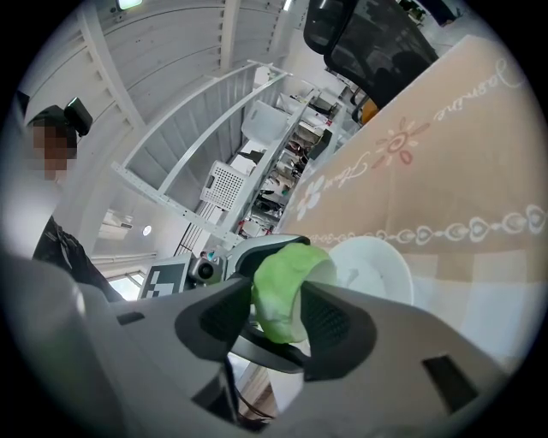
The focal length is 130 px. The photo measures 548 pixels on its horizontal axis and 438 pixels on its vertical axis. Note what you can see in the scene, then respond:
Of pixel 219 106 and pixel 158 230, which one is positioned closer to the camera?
pixel 219 106

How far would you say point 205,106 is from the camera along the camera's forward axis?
0.93 metres

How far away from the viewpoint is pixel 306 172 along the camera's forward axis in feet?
4.33

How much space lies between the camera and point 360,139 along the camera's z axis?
0.26m

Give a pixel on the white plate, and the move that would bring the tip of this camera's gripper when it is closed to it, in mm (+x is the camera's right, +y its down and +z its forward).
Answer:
(377, 269), offset (111, 2, -1)

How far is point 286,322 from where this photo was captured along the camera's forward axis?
76 millimetres

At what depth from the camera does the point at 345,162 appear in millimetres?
290

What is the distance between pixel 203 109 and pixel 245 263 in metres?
1.49

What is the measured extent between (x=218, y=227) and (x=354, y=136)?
0.65m

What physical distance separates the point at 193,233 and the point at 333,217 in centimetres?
692.8

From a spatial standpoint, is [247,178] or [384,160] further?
[247,178]

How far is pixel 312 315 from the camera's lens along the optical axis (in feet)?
0.27

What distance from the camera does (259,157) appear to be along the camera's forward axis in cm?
80.8

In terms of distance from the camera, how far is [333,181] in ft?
1.03

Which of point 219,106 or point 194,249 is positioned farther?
point 194,249

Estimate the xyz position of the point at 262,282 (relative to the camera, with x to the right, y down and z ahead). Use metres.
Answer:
(-0.010, 0.053, 0.095)

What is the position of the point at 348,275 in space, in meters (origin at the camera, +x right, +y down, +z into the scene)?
(0.090, 0.074, 0.138)

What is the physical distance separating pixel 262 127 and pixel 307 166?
78.3 centimetres
